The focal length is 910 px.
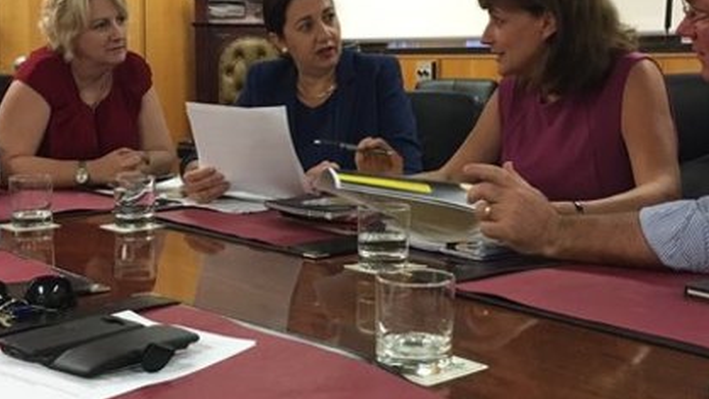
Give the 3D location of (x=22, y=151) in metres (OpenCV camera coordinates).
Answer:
(-0.94, -0.13, 2.53)

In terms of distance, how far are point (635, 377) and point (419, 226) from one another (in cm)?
70

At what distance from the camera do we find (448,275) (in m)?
0.98

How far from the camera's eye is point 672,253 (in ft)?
4.47

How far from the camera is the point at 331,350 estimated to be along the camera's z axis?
941 mm

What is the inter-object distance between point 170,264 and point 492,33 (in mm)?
996

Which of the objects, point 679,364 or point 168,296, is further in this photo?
point 168,296

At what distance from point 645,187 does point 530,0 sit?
0.49 m

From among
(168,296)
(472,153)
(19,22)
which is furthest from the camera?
(19,22)

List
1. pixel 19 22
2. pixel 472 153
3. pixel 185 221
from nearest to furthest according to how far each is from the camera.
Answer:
pixel 185 221
pixel 472 153
pixel 19 22

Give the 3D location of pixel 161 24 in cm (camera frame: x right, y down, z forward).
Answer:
(-125, -114, 585)

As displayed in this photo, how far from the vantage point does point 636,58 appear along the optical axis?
1.93 meters

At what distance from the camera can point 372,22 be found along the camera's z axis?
566 cm

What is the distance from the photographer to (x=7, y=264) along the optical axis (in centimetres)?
137

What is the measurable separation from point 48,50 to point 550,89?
1.53 metres

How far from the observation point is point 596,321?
1.09 m

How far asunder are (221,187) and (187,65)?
13.6ft

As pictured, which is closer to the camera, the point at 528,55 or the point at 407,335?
the point at 407,335

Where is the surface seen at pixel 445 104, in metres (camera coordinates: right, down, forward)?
(0.28, -0.29, 2.82)

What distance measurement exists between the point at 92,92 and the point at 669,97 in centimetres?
165

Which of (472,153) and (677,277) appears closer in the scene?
(677,277)

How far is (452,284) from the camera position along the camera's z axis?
97 cm

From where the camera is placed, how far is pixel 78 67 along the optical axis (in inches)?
107
